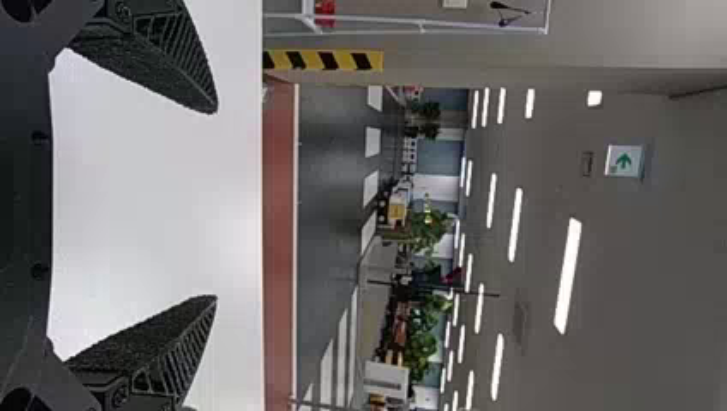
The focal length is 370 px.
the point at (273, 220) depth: 2.80 metres
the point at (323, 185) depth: 4.08 metres
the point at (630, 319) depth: 2.84 metres
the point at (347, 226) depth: 5.46 metres
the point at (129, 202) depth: 0.34 metres
